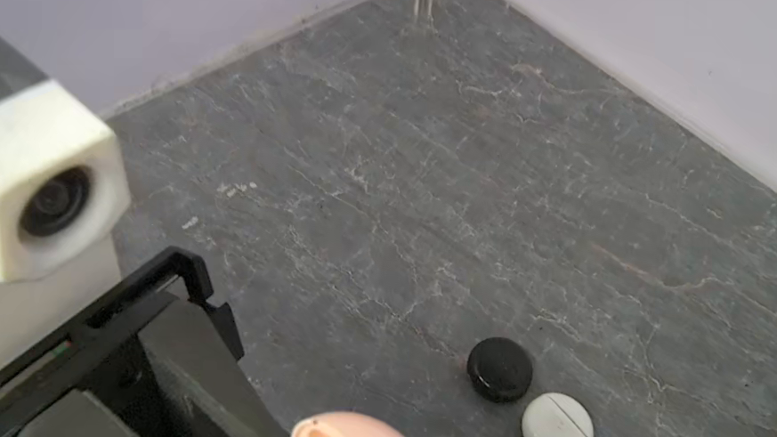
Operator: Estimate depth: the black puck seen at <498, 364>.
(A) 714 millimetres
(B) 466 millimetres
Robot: (B)
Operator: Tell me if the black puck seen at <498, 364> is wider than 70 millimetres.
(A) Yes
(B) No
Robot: (B)
